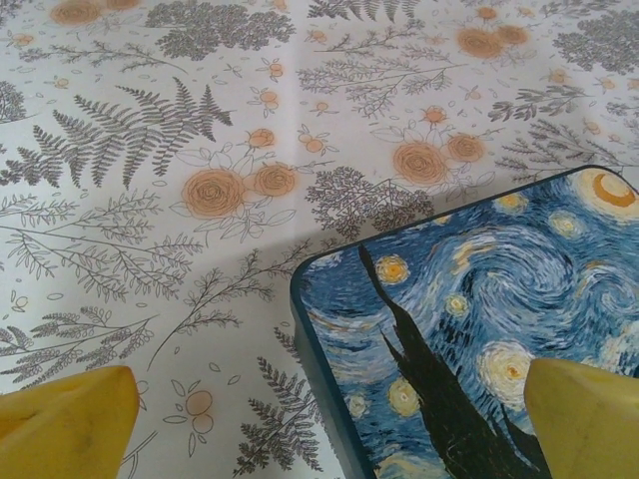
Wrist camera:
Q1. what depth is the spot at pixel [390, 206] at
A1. 0.263 m

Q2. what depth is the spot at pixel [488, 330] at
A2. 0.142 m

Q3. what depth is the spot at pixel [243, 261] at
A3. 0.233 m

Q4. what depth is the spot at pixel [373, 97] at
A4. 0.316 m

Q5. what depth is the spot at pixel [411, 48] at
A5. 0.354 m

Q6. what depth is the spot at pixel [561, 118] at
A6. 0.323 m

